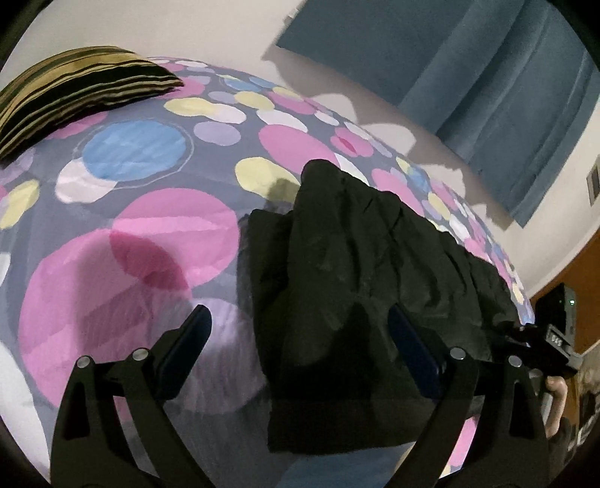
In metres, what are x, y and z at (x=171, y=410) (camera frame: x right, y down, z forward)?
(-0.076, 0.098, 0.095)

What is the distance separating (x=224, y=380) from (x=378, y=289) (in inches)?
4.92

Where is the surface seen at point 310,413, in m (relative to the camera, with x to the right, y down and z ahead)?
(0.005, 0.086, 0.095)

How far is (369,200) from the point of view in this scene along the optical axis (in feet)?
0.759

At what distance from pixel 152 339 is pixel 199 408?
5.3 cm

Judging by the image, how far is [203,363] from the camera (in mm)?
125

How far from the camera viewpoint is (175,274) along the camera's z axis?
0.154 m

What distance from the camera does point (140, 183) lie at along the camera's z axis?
19.1cm

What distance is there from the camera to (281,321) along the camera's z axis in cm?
13.8

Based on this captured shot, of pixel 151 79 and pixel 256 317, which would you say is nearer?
pixel 256 317

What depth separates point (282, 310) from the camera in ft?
0.467

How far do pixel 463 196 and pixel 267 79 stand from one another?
104.5 cm

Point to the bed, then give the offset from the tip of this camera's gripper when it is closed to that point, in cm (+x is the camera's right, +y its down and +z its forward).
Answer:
(150,240), offset (-12.1, -3.8, 2.9)

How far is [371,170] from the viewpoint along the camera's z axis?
502 mm

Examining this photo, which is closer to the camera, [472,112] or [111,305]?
[111,305]

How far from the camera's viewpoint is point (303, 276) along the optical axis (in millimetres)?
146

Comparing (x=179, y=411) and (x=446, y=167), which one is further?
(x=446, y=167)

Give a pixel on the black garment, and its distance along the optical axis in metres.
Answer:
(356, 285), 0.154 metres

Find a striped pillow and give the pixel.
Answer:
(75, 98)

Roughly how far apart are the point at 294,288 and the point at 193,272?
0.081 m
